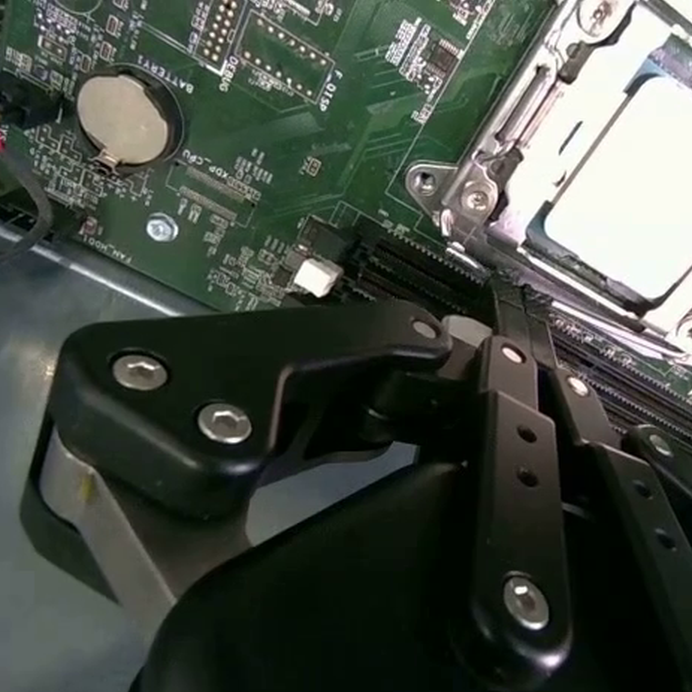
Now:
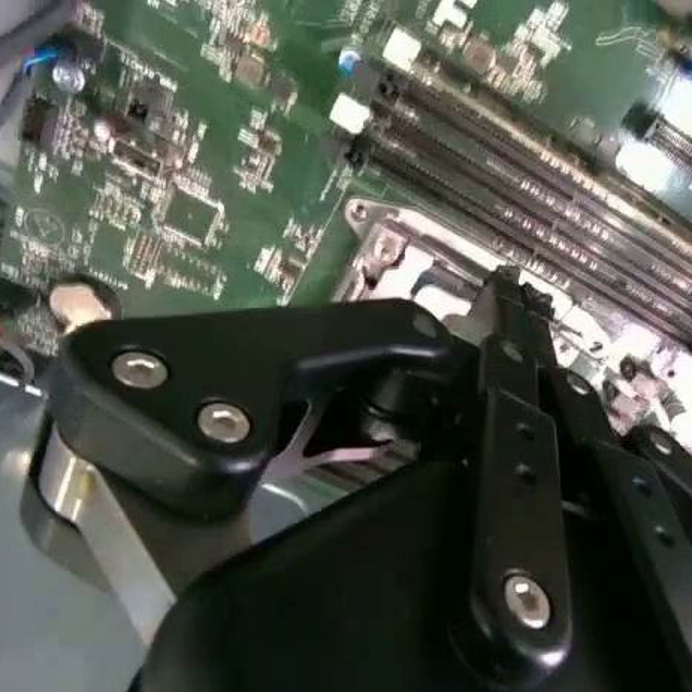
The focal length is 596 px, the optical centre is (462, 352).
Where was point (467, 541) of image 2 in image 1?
on the gripper
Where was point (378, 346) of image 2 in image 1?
on the gripper
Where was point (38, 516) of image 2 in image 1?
on the gripper
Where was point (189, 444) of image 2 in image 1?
on the gripper
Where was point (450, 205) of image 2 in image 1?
out of view
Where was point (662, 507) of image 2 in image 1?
on the gripper
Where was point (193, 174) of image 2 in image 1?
out of view
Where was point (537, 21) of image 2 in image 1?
out of view
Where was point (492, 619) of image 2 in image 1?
on the gripper
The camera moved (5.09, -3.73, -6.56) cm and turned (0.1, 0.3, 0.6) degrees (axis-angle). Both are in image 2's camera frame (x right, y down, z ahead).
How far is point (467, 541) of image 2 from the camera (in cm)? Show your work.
Same point in image 1: it moves with the camera, so can't triangulate
Depth ≈ 7.0 cm
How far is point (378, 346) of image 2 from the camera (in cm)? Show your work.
Same point in image 1: it moves with the camera, so can't triangulate
Depth ≈ 10.1 cm
